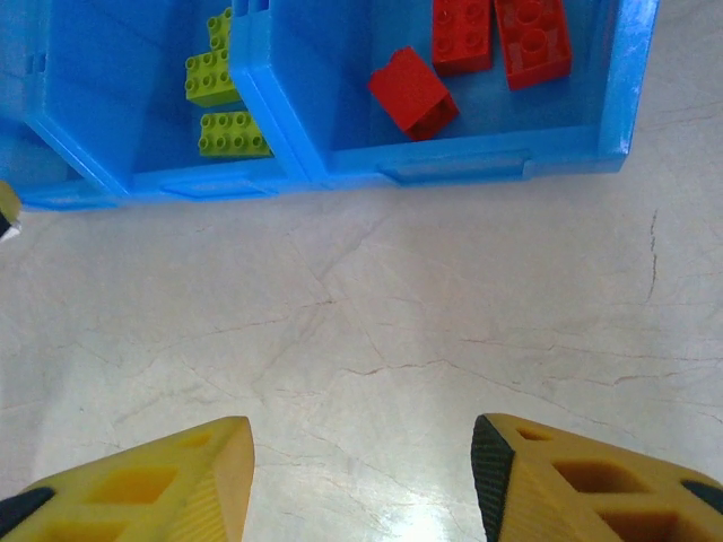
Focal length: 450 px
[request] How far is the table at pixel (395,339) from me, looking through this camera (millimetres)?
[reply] 278 mm
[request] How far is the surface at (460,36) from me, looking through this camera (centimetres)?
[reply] 24.7 cm
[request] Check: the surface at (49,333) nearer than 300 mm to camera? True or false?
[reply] false
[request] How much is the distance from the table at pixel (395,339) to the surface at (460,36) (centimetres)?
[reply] 18.0 cm
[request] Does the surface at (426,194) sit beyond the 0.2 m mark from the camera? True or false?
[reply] true
